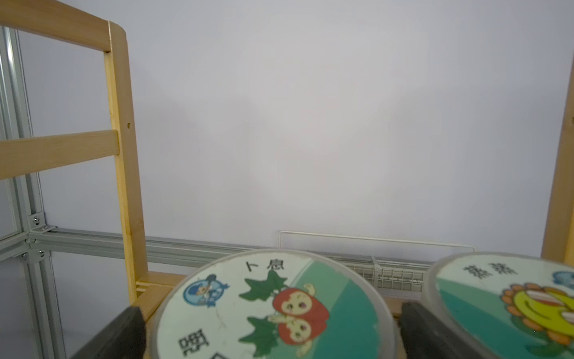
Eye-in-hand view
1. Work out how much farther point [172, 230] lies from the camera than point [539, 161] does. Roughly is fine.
10 centimeters
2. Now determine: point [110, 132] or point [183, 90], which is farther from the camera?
point [183, 90]
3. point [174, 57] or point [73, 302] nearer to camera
point [174, 57]
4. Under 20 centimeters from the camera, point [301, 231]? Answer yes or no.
no
